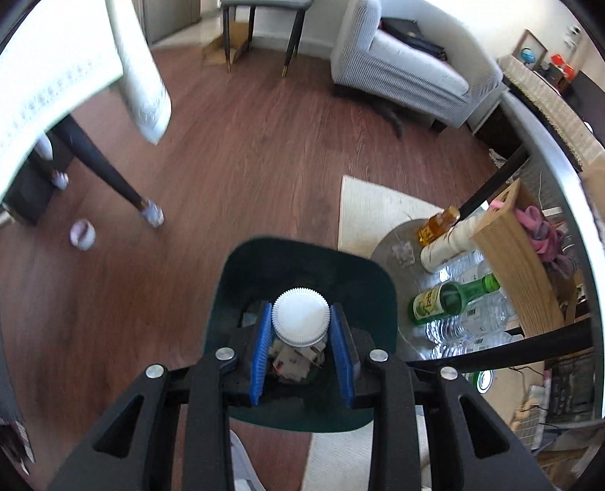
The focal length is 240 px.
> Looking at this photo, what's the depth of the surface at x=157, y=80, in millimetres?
I'd say 242 mm.
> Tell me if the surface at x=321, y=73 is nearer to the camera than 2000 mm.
Yep
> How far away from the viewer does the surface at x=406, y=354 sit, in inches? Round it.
16 in, roughly.
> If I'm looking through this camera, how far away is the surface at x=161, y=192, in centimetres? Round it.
Somewhere near 60 cm.
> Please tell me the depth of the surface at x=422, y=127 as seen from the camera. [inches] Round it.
About 40 in.
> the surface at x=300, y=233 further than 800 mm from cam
Nope
